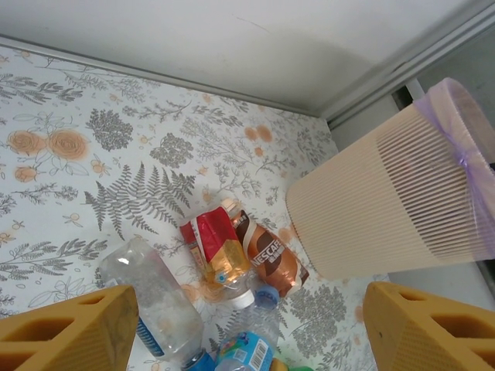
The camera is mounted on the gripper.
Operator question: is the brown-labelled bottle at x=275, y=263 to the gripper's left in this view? Nope.
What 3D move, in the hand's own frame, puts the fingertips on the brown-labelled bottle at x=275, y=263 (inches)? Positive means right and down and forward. (+1.5, +8.0, +10.3)
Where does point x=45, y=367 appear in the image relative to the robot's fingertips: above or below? Below.
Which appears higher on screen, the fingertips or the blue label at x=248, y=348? The fingertips.
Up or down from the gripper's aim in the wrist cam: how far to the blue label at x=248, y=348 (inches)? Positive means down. +8.8
